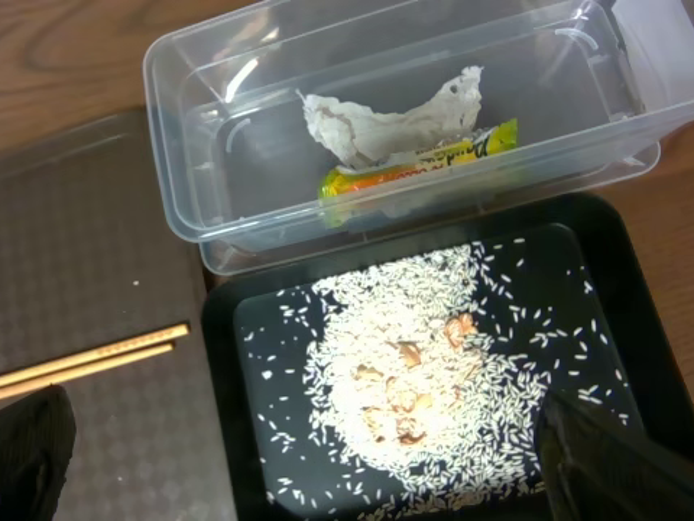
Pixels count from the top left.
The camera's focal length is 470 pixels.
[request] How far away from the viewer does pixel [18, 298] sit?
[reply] 13.9 inches.
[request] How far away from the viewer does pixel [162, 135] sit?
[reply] 10.4 inches.
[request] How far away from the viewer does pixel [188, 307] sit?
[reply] 13.5 inches.
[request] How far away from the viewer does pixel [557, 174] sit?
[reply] 13.0 inches.
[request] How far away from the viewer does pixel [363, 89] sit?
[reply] 14.5 inches.
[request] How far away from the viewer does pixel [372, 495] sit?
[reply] 12.4 inches.
